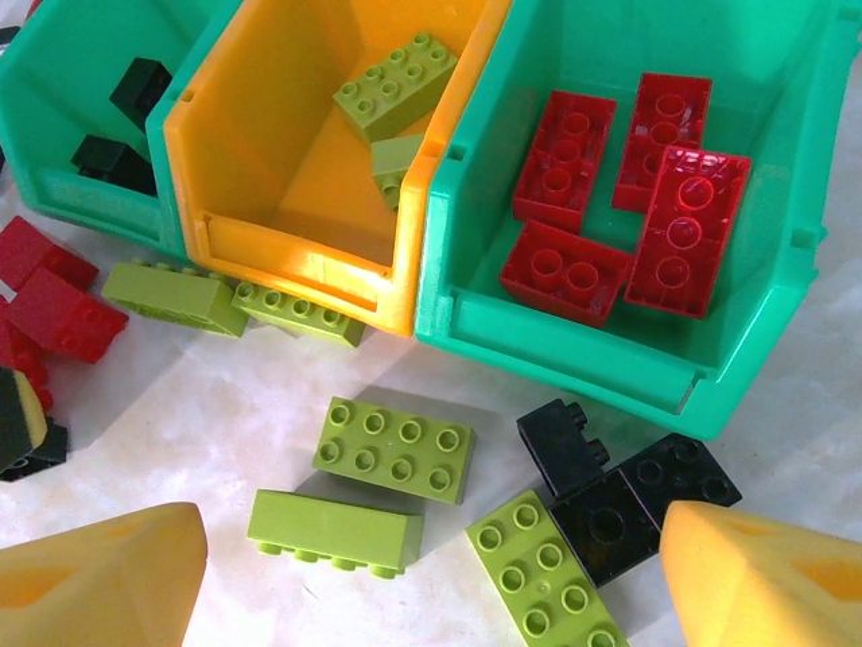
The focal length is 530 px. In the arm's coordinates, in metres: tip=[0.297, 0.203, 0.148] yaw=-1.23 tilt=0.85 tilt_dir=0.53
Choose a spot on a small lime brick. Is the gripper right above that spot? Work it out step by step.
Small lime brick: at (552, 600)
Going straight down, the gripper lands at: (498, 533)
Error right in the image ≈ 0.019 m
Error up in the image ≈ -0.022 m
Image right, in the arm's axes = (cos(yaw), sin(yaw)) = (cos(-1.23), sin(-1.23)) = (0.334, -0.942)
Image up, in the arm's axes = (-sin(yaw), cos(yaw)) = (0.942, 0.334)
Move = error right × image right + error up × image up = 0.019 × (0.334, -0.942) + (-0.022) × (0.942, 0.334) = (-0.014, -0.025) m
Goal = tip + move = (0.297, 0.203) + (-0.014, -0.025) = (0.283, 0.178) m
Length of the move = √((-0.014)² + (-0.025)²) = 0.029 m
Lined up (within 0.02 m)? 0.029 ≥ 0.02, so no
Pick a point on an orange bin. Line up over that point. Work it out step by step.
Orange bin: at (283, 208)
Going straight down, the gripper lands at: (498, 533)
Error right in the image ≈ -0.110 m
Error up in the image ≈ 0.166 m
Image right, in the arm's axes = (cos(yaw), sin(yaw)) = (cos(-1.23), sin(-1.23)) = (0.334, -0.942)
Image up, in the arm's axes = (-sin(yaw), cos(yaw)) = (0.942, 0.334)
Move = error right × image right + error up × image up = -0.110 × (0.334, -0.942) + 0.166 × (0.942, 0.334) = (0.120, 0.159) m
Goal = tip + move = (0.297, 0.203) + (0.120, 0.159) = (0.417, 0.362) m
Length of the move = √(0.120² + 0.159²) = 0.199 m
Lined up already (within 0.02 m)? 0.199 ≥ 0.02, so no
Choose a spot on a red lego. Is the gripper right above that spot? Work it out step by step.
Red lego: at (702, 185)
Going straight down, the gripper lands at: (498, 533)
Error right in the image ≈ 0.089 m
Error up in the image ≈ 0.128 m
Image right, in the arm's axes = (cos(yaw), sin(yaw)) = (cos(-1.23), sin(-1.23)) = (0.334, -0.942)
Image up, in the arm's axes = (-sin(yaw), cos(yaw)) = (0.942, 0.334)
Move = error right × image right + error up × image up = 0.089 × (0.334, -0.942) + 0.128 × (0.942, 0.334) = (0.150, -0.041) m
Goal = tip + move = (0.297, 0.203) + (0.150, -0.041) = (0.447, 0.162) m
Length of the move = √(0.150² + (-0.041)²) = 0.156 m
Lined up (within 0.02 m)? 0.156 ≥ 0.02, so no
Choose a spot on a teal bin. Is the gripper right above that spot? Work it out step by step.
Teal bin: at (776, 57)
Going straight down, the gripper lands at: (498, 533)
Error right in the image ≈ 0.131 m
Error up in the image ≈ 0.190 m
Image right, in the arm's axes = (cos(yaw), sin(yaw)) = (cos(-1.23), sin(-1.23)) = (0.334, -0.942)
Image up, in the arm's axes = (-sin(yaw), cos(yaw)) = (0.942, 0.334)
Move = error right × image right + error up × image up = 0.131 × (0.334, -0.942) + 0.190 × (0.942, 0.334) = (0.223, -0.060) m
Goal = tip + move = (0.297, 0.203) + (0.223, -0.060) = (0.520, 0.143) m
Length of the move = √(0.223² + (-0.060)²) = 0.231 m
Lined up (within 0.02 m)? 0.231 ≥ 0.02, so no
